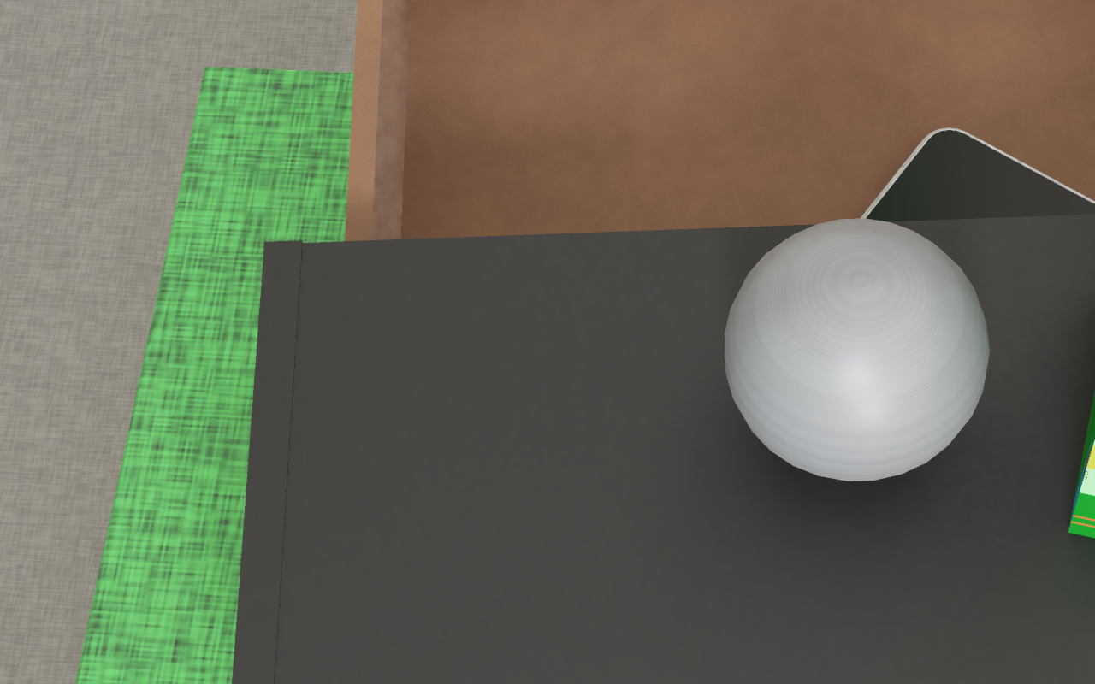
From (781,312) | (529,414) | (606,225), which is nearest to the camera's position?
(781,312)

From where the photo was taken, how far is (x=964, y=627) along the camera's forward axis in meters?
0.591

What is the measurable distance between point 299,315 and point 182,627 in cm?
39.1

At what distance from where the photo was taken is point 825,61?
78.8 cm

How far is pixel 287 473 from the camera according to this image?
2.055ft

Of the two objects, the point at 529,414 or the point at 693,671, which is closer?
the point at 693,671

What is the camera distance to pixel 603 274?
2.135 ft

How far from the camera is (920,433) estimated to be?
22.53 inches

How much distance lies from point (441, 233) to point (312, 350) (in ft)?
0.421

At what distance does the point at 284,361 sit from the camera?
0.644 m

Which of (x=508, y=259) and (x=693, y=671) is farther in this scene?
(x=508, y=259)

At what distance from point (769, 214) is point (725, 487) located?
0.166m

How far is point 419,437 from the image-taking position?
2.065ft

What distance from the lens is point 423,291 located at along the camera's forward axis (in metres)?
0.652

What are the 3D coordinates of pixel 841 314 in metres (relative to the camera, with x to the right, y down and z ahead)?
(0.071, -0.007, 0.564)

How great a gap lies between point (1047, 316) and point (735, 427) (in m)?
0.091

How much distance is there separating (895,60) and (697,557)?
247 mm

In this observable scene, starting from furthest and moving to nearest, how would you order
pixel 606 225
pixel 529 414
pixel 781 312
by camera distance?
1. pixel 606 225
2. pixel 529 414
3. pixel 781 312

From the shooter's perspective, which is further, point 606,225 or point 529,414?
point 606,225

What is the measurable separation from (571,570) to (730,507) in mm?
45

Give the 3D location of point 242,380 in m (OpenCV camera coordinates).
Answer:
(-0.139, 0.018, 1.068)

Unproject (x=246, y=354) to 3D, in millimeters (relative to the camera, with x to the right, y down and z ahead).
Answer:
(-138, 6, 1075)

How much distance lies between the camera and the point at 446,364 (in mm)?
640
